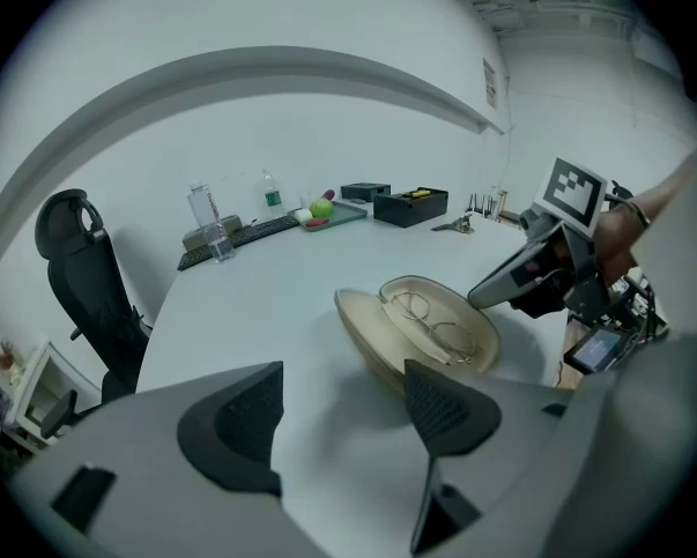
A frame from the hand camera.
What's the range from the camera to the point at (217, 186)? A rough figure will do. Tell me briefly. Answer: I'd say 578mm.
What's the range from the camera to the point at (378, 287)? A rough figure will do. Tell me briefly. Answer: I'd say 286mm.
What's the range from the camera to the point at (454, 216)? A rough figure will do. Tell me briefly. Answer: I'd say 540mm.
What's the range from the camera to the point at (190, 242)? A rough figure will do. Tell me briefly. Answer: I'd say 505mm.
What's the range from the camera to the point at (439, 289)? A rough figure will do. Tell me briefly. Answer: I'd say 224mm.
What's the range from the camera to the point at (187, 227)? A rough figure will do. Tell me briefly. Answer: I'd say 572mm.
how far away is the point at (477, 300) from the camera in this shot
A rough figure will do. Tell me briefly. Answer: Close to 177mm.
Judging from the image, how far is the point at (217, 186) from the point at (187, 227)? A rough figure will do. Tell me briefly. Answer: roughly 218mm
